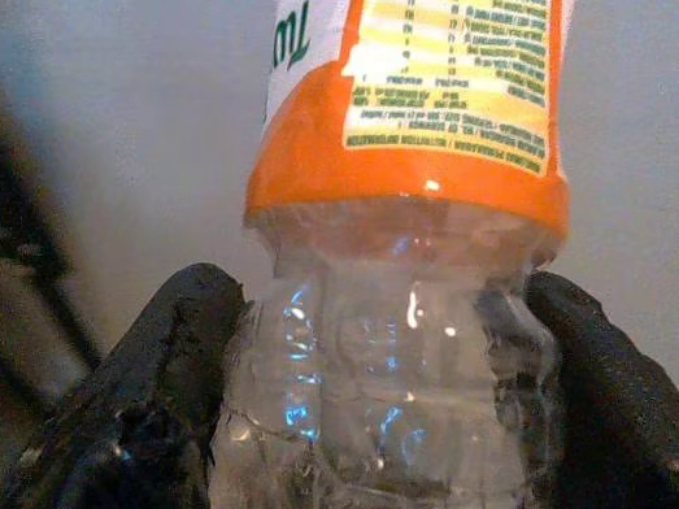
Which is nearer in depth, pixel (238, 417) or pixel (647, 205)?
1: pixel (238, 417) 2: pixel (647, 205)

1

For pixel (652, 70) and pixel (386, 131), how much farther from the camera is the first?
1: 36 millimetres 2: 205 millimetres 3: 115 millimetres 4: 64 millimetres

2

Less than 200 millimetres between the lens and pixel (278, 344)?
1: Yes 2: No

1

what depth is pixel (301, 435) at
1: 256 millimetres 2: 71 millimetres 3: 135 millimetres

2

what depth is pixel (443, 318) at
1: 71 millimetres 2: 111 millimetres

1

